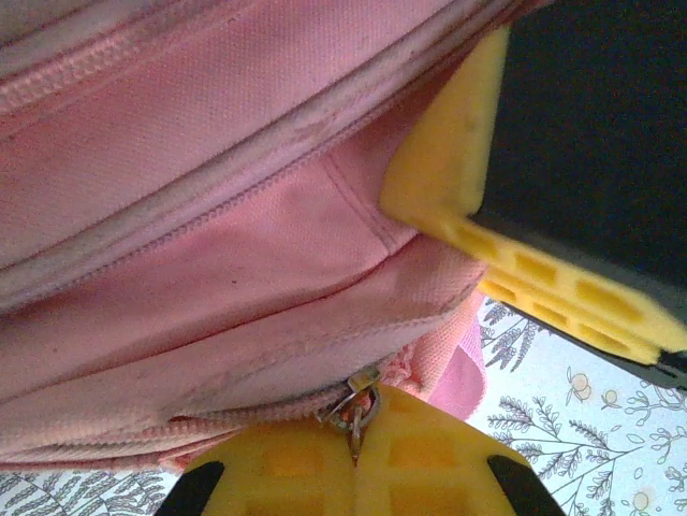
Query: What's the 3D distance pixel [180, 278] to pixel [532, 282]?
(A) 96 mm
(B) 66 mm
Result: B
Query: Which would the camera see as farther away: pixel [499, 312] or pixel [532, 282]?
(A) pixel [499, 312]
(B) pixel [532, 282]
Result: A
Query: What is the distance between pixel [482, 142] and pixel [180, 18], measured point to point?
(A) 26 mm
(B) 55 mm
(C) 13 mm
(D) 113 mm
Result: B
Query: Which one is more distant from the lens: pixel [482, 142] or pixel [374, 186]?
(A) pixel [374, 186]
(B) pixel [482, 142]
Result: A
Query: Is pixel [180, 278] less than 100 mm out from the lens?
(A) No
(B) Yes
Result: B
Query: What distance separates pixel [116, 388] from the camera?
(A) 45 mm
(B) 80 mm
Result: B
